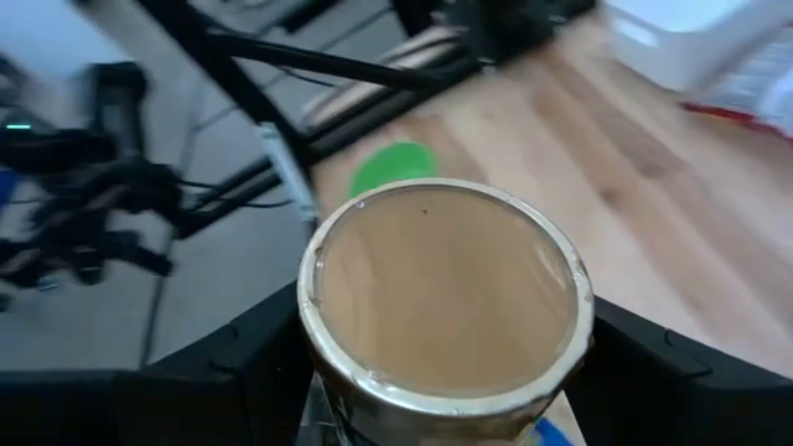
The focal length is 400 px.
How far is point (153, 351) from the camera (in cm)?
192.2
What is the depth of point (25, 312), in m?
2.725
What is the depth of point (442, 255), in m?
0.087
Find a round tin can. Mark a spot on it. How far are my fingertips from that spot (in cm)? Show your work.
Where the fingertips would meet: at (436, 293), depth ≈ 10.9 cm
Round tin can: at (442, 291), depth ≈ 8.2 cm
Ahead = object depth - fingertip depth = 8.2 - 10.9 = -2.7 cm
Right of the fingertips ≈ -0.1 cm
Down from the fingertips ≈ -0.5 cm
Straight-line distance = √(ahead² + right² + down²) = √((-2.7)² + (-0.1)² + (-0.5)²) = 2.7 cm
